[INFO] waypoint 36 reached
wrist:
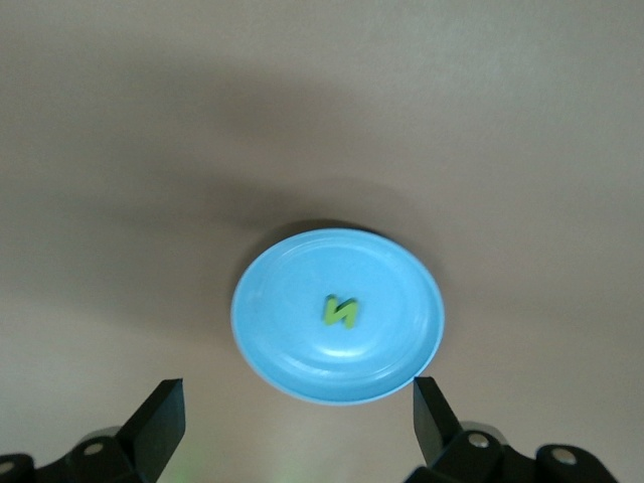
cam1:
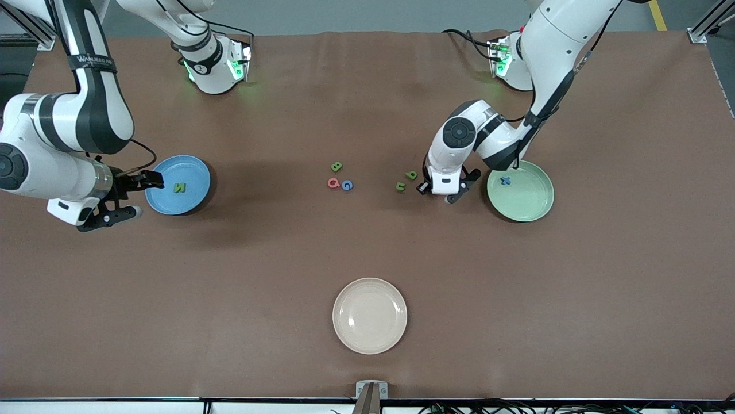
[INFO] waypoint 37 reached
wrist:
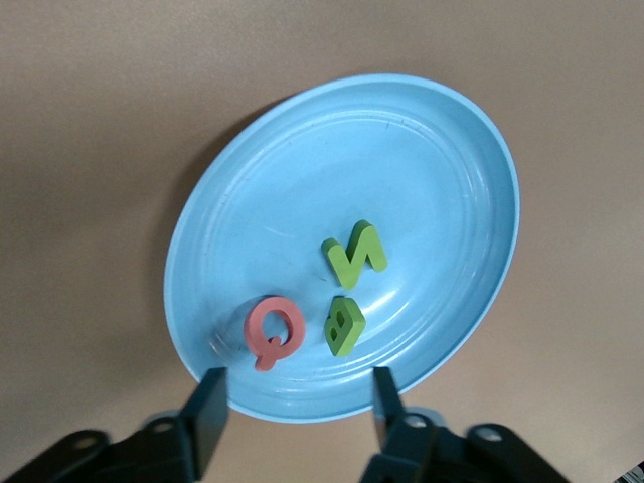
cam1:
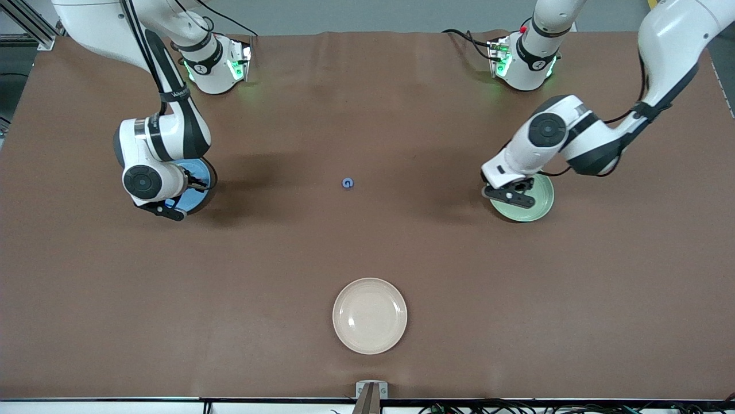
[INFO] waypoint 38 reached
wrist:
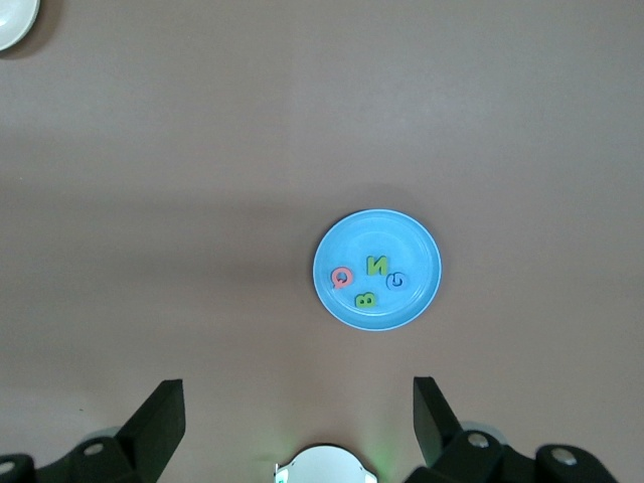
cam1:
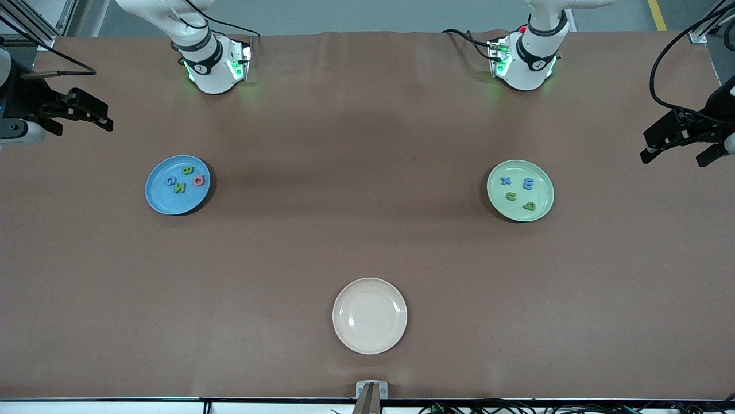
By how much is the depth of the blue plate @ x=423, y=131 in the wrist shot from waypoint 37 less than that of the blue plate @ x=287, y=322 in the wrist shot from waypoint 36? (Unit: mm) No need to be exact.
194 millimeters
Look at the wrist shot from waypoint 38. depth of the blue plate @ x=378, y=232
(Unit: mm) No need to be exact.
610 millimeters
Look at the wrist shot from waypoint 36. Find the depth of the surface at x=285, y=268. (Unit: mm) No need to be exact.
365 millimeters
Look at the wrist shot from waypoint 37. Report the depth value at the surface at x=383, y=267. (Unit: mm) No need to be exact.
219 millimeters
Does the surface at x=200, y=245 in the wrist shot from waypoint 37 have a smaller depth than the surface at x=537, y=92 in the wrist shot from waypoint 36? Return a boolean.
true
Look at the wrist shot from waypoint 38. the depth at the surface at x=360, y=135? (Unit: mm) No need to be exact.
579 millimeters
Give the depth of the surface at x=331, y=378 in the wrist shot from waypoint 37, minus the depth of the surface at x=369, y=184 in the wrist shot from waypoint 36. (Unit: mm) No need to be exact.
-89 millimeters
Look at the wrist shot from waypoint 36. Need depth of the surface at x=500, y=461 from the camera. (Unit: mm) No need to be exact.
97 millimeters
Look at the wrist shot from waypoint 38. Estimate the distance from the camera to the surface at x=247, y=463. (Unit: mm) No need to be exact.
728 millimeters
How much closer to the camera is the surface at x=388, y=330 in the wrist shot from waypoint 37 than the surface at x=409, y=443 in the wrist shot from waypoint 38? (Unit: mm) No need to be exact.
453 millimeters
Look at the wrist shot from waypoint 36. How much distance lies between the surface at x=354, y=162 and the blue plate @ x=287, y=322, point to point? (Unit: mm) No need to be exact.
172 millimeters
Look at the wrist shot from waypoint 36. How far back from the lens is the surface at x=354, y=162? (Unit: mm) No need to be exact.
327 millimeters
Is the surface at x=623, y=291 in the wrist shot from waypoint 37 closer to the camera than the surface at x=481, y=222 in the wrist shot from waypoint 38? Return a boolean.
true
